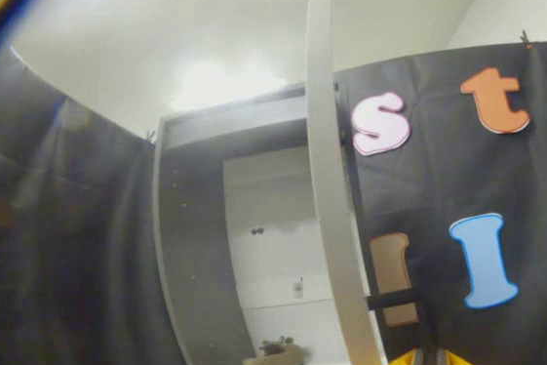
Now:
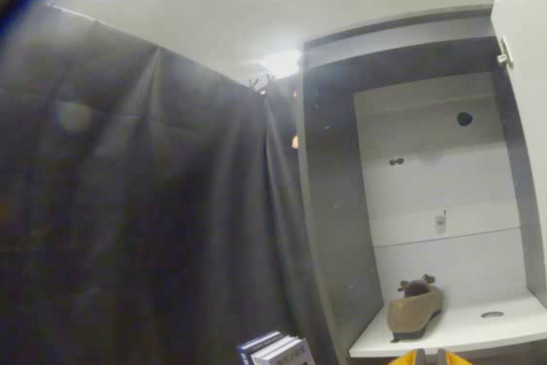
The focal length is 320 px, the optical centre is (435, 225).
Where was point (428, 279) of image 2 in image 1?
[285, 340]
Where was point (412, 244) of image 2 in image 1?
[273, 308]
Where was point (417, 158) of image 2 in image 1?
[276, 228]
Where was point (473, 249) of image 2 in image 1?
[327, 312]
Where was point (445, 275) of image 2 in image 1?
[303, 336]
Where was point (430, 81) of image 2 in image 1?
[292, 151]
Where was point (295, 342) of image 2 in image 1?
out of view
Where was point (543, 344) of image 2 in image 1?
out of view
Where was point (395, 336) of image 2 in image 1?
out of view
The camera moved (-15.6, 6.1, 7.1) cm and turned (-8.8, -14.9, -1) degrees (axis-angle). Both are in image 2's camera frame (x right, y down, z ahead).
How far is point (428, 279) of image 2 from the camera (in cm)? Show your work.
Same point in image 1: (285, 340)
Lens distortion: too large to triangulate
Estimated depth ~ 73.4 cm
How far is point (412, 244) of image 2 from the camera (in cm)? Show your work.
Same point in image 1: (273, 308)
Lens distortion: too large to triangulate
Estimated depth ~ 73.9 cm
